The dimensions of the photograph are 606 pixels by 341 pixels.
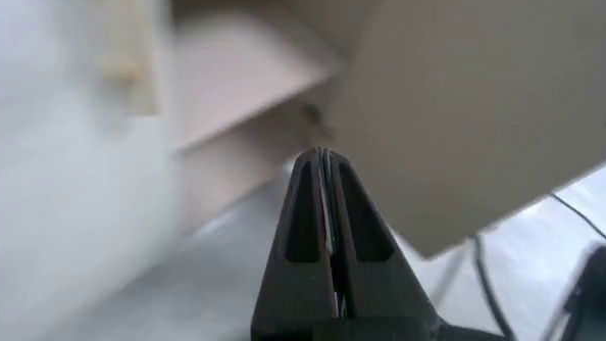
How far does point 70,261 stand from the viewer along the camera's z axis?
44.6cm

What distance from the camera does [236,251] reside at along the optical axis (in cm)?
79.4

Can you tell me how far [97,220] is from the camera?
42.3 cm

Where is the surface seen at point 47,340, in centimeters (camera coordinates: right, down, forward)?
(-45.4, 30.2, 57.0)

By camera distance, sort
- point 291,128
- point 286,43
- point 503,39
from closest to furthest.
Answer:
point 503,39 < point 286,43 < point 291,128

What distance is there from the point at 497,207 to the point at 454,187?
0.084 meters

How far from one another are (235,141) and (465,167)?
0.498 metres

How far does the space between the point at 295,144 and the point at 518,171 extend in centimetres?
48.0

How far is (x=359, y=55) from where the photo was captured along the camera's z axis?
62.1 centimetres

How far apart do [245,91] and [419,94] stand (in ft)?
0.978

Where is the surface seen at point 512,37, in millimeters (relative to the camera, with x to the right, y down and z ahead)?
(280, -178, 446)

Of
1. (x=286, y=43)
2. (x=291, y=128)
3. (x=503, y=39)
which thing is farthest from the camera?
(x=291, y=128)

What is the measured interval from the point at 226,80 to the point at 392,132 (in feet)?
1.090

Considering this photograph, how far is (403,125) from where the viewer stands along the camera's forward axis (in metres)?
0.637

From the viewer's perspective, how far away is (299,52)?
2.048ft

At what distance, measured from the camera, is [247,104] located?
0.511 m

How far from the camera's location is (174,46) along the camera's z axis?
0.547 metres

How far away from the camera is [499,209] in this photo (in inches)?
24.72

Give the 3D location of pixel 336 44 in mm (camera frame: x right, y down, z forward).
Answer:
(64, -244, 648)

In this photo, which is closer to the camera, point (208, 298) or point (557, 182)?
point (557, 182)

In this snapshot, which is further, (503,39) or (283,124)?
(283,124)

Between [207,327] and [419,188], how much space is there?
0.539m

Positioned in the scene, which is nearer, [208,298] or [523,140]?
[523,140]
